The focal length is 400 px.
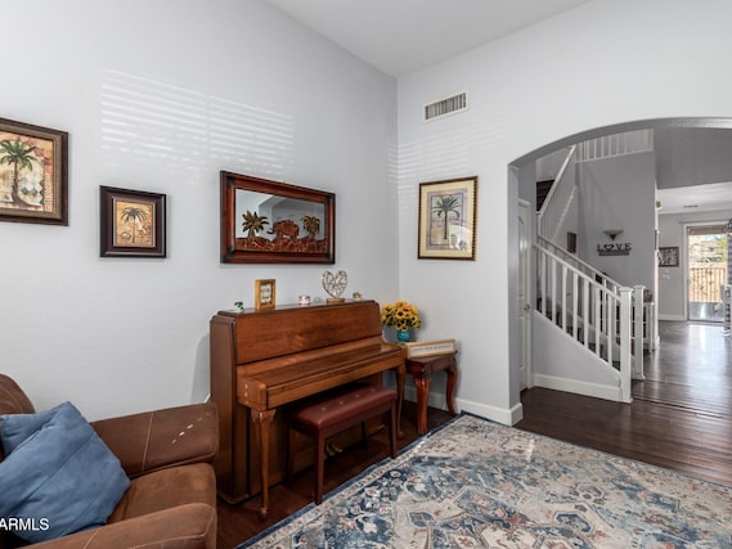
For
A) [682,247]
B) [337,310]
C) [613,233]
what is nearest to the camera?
[337,310]

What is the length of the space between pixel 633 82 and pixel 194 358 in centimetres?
356

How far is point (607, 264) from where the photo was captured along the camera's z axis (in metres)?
7.69

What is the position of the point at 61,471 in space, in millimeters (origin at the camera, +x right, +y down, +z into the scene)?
(-1067, 689, 1424)

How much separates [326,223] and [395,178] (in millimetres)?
1135

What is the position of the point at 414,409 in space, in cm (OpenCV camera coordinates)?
(48, 132, 394)

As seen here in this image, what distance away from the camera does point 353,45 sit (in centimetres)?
360

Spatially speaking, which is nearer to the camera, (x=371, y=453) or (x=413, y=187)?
(x=371, y=453)

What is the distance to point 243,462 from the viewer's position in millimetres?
2448

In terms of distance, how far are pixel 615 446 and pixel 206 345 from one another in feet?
10.1

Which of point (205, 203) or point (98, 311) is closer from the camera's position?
point (98, 311)

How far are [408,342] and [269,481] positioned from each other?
173 cm

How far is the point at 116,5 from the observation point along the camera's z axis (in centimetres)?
222

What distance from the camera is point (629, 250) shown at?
7.39m

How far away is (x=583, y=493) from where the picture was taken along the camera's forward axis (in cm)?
242

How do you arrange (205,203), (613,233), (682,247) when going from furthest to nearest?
1. (682,247)
2. (613,233)
3. (205,203)

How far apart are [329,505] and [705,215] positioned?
12.2 m

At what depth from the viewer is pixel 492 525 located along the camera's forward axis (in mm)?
2141

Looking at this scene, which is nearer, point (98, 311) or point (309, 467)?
point (98, 311)

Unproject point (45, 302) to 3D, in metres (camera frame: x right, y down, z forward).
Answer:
(-1.57, 0.14, 2.00)

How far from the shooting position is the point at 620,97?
293 cm

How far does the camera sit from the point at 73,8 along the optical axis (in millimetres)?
2077

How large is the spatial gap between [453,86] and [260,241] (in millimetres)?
2382
